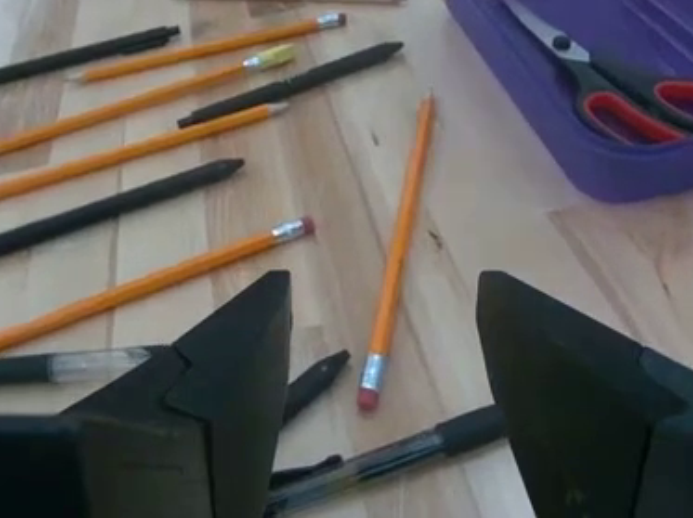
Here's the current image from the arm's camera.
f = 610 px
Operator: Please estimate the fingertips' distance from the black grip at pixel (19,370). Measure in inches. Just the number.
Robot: 7.5
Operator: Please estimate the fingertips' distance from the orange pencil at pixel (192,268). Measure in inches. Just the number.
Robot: 6.9
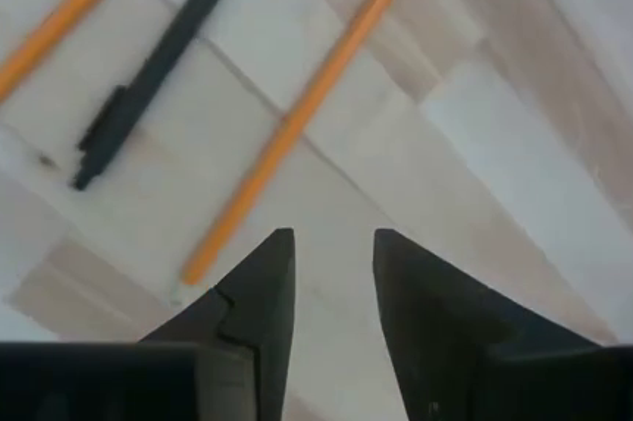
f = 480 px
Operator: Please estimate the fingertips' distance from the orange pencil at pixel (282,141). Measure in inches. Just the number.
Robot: 3.7
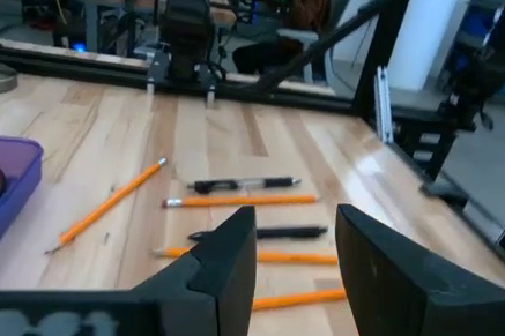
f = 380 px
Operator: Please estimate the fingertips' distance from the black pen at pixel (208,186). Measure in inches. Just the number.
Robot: 12.8
